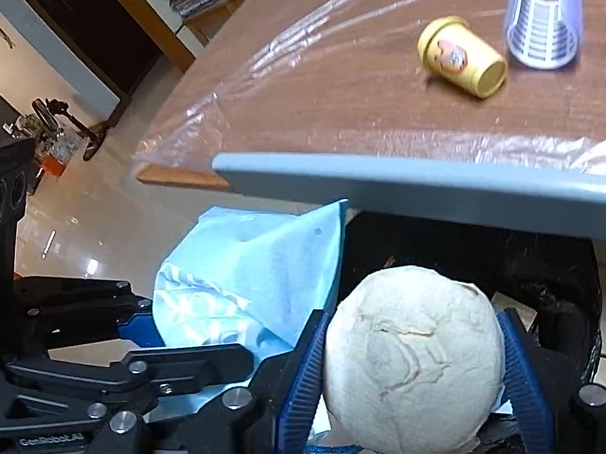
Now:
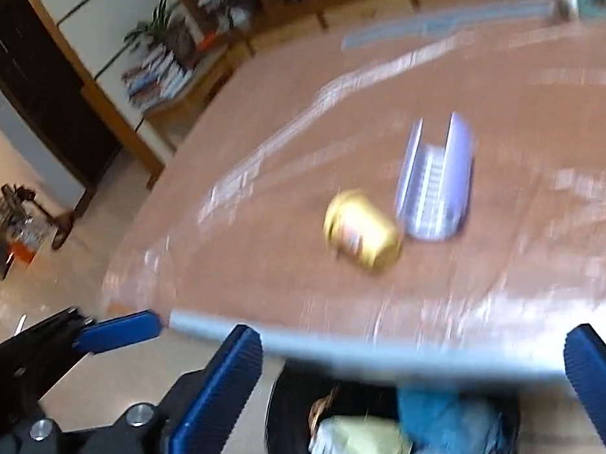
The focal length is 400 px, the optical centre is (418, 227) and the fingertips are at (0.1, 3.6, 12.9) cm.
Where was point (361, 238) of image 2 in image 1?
[465, 54]
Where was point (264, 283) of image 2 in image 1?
[335, 120]
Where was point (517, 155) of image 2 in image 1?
out of view
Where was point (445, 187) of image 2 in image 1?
[562, 14]
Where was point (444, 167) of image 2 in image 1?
[557, 0]
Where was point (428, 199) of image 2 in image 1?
[536, 31]
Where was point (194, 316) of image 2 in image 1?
[245, 157]
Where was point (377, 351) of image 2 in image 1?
[488, 171]
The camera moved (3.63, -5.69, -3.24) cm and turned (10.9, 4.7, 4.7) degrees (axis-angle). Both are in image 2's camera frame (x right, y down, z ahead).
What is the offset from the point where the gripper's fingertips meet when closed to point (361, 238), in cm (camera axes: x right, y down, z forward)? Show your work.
Match in image 1: (465, 54)
Lens distortion: too large to triangulate
Depth by eye ≈ 24.0 cm
Right of the camera = (x - centre x) × depth / focal length = (361 - 418) × 24.0 / 400 = -3.4 cm
Down from the camera = (y - centre y) × depth / focal length = (238 - 227) × 24.0 / 400 = 0.7 cm
From the fingertips = (right, down, depth) - fingertips = (-3.4, 0.7, 24.0) - (0.1, 3.6, 12.9) = (-3.5, -2.9, 11.1) cm
Between the fingers? no
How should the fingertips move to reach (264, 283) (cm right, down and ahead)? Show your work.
Match in image 1: (335, 120)
Lens distortion: too large to triangulate
Depth by eye ≈ 27.5 cm
Right of the camera ≈ -11.3 cm
Down from the camera ≈ 4.1 cm
From the fingertips = (right, down, depth) - fingertips = (-11.3, 4.1, 27.5) - (0.1, 3.6, 12.9) = (-11.4, 0.5, 14.6) cm
Between the fingers? no
